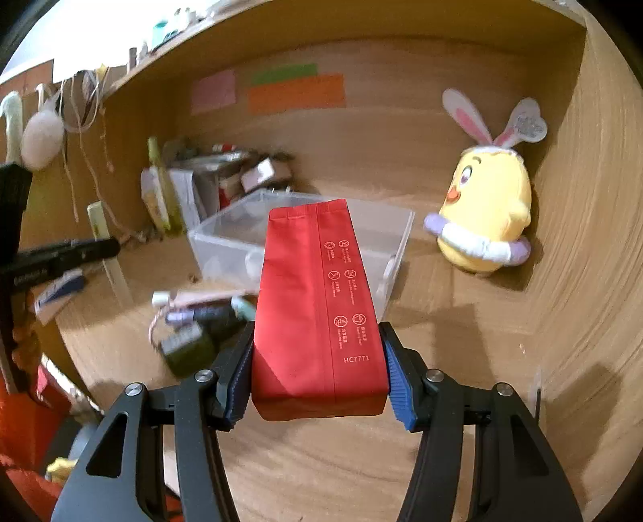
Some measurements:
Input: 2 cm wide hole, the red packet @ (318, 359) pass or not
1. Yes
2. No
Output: 2. No
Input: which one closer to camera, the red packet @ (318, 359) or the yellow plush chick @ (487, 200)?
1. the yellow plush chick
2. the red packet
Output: 2. the red packet
